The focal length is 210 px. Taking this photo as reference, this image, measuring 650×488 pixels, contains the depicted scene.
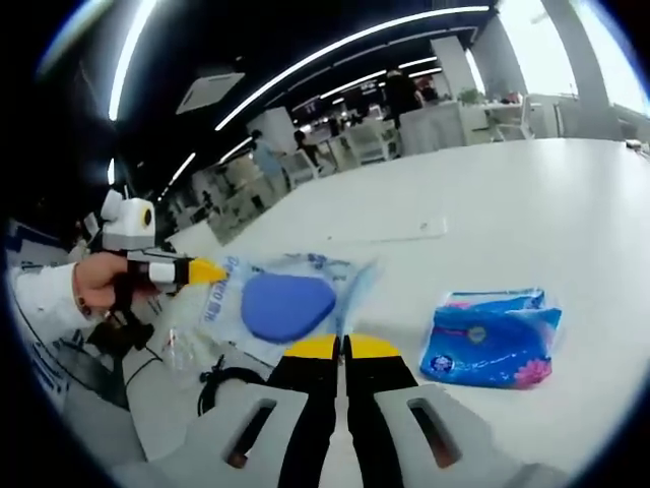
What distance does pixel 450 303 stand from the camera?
8.34 inches

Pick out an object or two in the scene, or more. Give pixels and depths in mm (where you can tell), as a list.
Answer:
- black cable [210,386]
- blue tissue pack [488,341]: 142 mm

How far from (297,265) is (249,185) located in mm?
4925

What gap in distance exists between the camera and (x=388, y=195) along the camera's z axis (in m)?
0.55

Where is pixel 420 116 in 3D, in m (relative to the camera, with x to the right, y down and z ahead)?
(0.572, -0.818, 1.224)

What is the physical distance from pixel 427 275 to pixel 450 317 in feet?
0.36

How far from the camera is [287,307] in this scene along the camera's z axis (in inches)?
7.41

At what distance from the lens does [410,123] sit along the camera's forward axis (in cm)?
128.2

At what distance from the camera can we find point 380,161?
8.712ft

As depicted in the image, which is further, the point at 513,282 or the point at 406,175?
the point at 406,175

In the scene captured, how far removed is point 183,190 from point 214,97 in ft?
8.74

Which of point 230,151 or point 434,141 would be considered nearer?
point 434,141

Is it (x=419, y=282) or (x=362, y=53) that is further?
(x=362, y=53)

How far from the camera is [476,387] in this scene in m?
0.12

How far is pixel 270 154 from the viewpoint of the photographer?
3285 millimetres

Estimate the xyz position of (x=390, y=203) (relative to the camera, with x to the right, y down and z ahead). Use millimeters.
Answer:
(127, -78, 498)

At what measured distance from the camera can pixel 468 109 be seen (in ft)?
7.68

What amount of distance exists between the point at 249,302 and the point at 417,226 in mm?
304
